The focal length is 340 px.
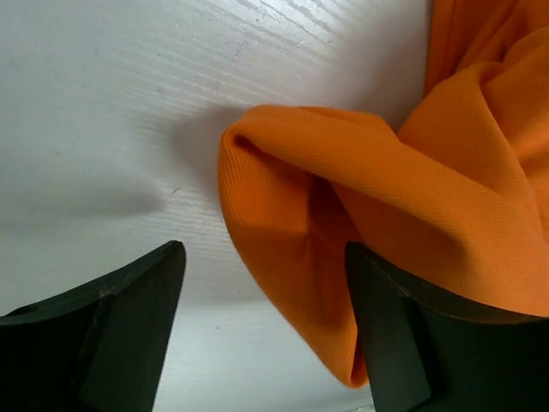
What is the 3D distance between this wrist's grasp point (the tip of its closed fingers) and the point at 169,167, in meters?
0.057

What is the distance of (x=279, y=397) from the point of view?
0.936 feet

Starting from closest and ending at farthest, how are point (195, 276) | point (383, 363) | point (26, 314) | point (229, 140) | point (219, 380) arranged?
point (26, 314) → point (383, 363) → point (229, 140) → point (195, 276) → point (219, 380)

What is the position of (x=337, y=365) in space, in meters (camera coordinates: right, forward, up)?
(0.025, 0.140, -0.065)

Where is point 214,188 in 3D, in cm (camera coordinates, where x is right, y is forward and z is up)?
(-3.1, 17.0, 1.1)

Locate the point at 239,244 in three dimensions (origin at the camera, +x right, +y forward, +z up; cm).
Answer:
(-1.5, 13.6, -1.3)

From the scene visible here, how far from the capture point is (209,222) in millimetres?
177

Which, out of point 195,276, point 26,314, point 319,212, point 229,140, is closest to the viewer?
point 26,314

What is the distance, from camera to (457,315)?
6.8cm

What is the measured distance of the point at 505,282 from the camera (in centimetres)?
11.8

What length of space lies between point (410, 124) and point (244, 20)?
0.311 feet

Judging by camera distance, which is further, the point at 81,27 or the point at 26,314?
the point at 81,27

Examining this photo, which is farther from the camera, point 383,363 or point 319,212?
point 319,212

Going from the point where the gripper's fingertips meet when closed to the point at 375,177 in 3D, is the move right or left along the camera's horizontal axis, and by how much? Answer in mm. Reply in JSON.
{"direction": "right", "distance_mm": 39}

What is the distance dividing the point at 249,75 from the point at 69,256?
0.116 metres

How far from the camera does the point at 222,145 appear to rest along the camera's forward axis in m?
0.123

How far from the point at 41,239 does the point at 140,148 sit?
0.189ft

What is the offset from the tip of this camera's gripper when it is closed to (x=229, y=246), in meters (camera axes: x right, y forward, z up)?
(-0.021, 0.040, -0.004)

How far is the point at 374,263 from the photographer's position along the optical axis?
4.33 inches

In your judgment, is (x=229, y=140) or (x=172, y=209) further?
(x=172, y=209)

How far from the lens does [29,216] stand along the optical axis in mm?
137

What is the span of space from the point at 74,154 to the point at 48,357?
97mm

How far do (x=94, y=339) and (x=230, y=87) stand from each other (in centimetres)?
11.4

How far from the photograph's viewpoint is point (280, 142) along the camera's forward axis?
4.59 inches

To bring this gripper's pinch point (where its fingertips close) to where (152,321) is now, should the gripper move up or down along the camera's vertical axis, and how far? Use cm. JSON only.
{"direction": "down", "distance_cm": 2.0}

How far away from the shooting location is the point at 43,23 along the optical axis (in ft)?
0.369

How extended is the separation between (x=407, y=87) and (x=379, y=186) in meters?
0.112
